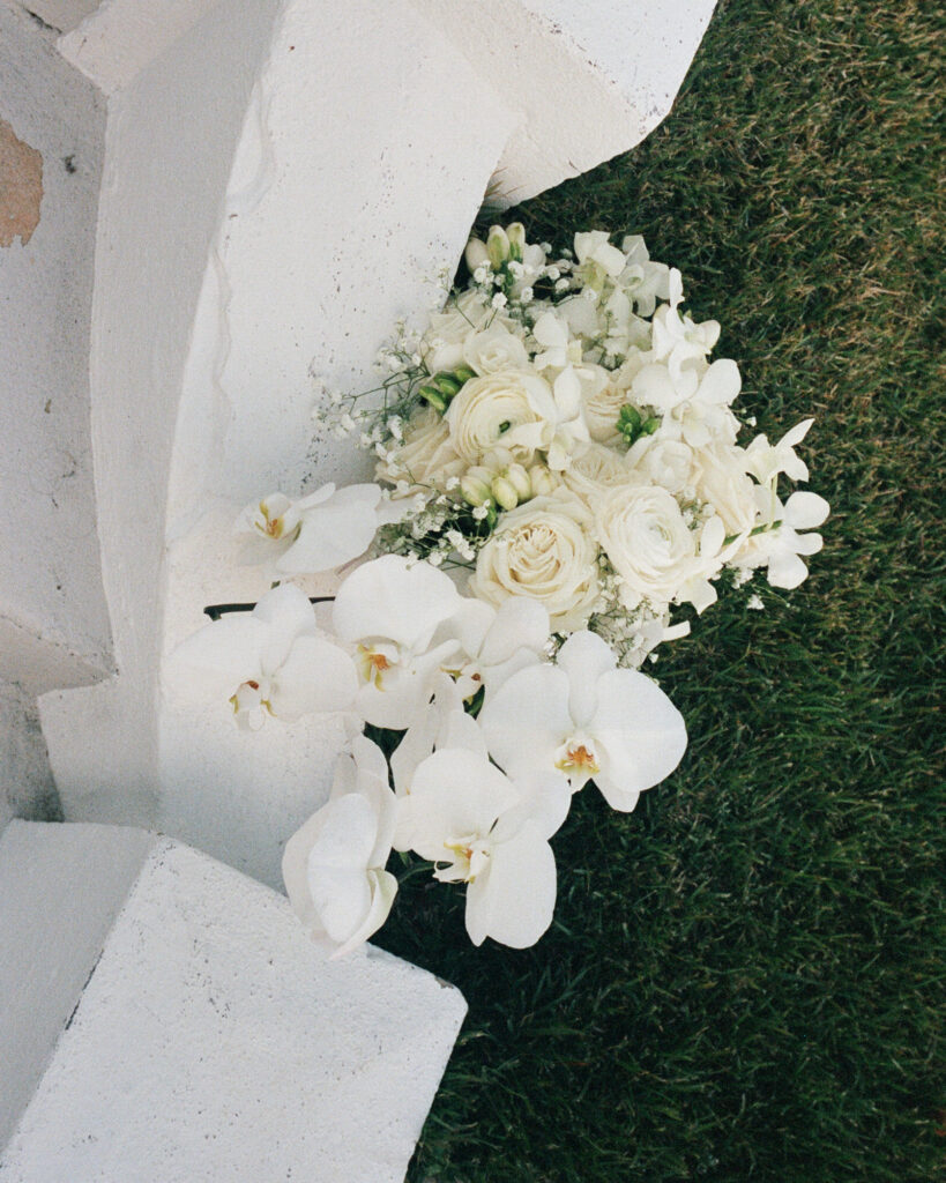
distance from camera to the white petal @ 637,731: 27.2 in
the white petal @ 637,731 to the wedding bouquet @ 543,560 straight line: 3.7 in
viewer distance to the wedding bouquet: 28.6 in
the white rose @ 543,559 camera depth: 28.6 in
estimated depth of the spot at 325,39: 28.8 in
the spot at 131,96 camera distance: 33.0 in
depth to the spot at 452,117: 30.8 in
